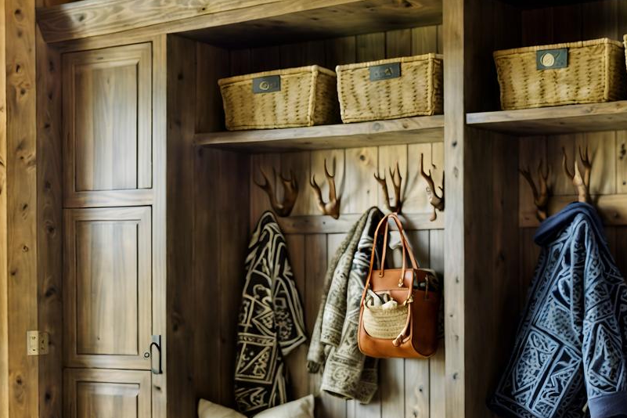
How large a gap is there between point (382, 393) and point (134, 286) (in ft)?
3.22

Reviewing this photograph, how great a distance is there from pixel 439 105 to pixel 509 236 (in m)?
0.50

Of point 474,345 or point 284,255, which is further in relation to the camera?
point 284,255

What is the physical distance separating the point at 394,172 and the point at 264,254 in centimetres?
60

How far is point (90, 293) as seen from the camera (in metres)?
3.75

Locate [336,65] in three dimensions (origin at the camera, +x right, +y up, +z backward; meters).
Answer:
(0.09, 0.53, -3.68)

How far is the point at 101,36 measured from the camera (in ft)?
12.3

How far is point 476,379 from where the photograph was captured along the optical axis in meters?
3.05

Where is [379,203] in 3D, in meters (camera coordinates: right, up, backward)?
(0.24, 0.02, -3.63)

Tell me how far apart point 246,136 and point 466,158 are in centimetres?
88

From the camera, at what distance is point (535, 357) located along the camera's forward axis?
3.06 metres

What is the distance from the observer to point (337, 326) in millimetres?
3544

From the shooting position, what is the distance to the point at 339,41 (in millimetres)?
3730

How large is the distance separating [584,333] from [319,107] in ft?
3.81

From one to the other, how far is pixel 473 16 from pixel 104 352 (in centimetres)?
181

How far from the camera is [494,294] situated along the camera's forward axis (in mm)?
3188

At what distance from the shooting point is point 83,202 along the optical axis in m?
3.78

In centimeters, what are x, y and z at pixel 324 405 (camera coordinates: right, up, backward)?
(4, -73, -372)

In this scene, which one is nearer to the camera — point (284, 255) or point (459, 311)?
point (459, 311)

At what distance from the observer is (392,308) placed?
10.9 ft
